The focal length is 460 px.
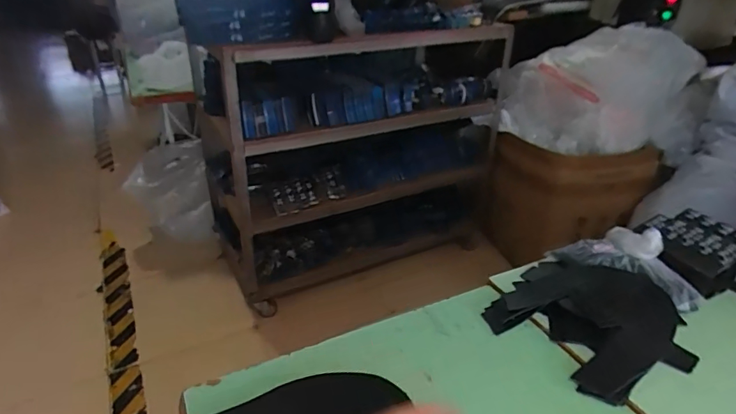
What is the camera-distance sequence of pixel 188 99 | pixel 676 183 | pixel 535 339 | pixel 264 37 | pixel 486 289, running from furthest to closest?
pixel 188 99, pixel 676 183, pixel 264 37, pixel 486 289, pixel 535 339

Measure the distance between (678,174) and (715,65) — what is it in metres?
0.748

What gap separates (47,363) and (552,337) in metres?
1.693

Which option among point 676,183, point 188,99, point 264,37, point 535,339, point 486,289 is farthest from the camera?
point 188,99

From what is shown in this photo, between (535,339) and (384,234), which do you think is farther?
(384,234)

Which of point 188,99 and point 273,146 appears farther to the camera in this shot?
point 188,99

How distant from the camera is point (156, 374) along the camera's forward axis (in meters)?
1.519

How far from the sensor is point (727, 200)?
1.608 m

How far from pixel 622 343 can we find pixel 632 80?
1.335 meters

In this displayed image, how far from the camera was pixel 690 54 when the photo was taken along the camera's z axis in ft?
5.400

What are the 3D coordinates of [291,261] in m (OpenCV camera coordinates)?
(-0.299, 0.212, 1.795)

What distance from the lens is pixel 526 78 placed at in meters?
1.845

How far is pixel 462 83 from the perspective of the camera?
1757 millimetres

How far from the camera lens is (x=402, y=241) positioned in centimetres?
204.4

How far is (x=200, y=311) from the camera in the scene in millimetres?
1768

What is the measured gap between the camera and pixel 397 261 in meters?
2.066

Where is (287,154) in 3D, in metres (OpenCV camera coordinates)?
(-0.290, -0.189, 1.673)

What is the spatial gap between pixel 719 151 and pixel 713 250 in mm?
1195

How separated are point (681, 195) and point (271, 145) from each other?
1427 millimetres

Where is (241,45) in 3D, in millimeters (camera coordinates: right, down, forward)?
(-342, -435, 1245)

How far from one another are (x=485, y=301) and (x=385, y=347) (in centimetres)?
19.9

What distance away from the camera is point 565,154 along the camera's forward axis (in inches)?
69.49
